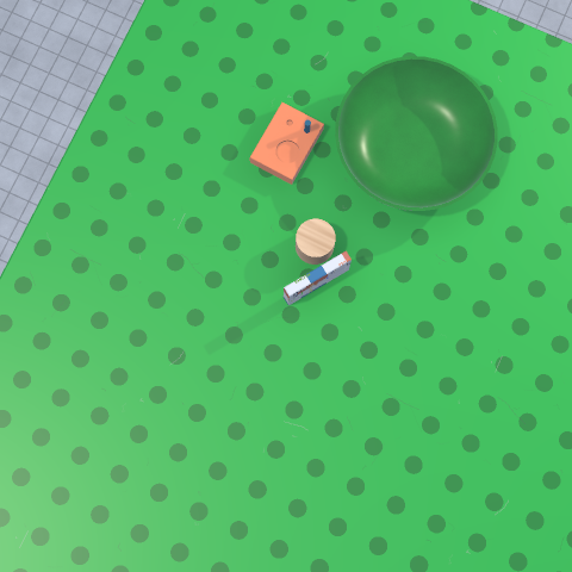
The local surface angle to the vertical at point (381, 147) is 90°.
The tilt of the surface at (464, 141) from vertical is 59°.
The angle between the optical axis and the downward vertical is 12°.
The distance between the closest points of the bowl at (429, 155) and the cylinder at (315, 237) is 4.2 centimeters.
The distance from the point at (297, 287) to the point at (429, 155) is 18.6 centimeters.
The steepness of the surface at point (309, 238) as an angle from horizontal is 0°.
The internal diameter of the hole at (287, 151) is 2.2 centimeters.
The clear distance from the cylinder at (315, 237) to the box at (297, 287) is 0.9 centimeters.
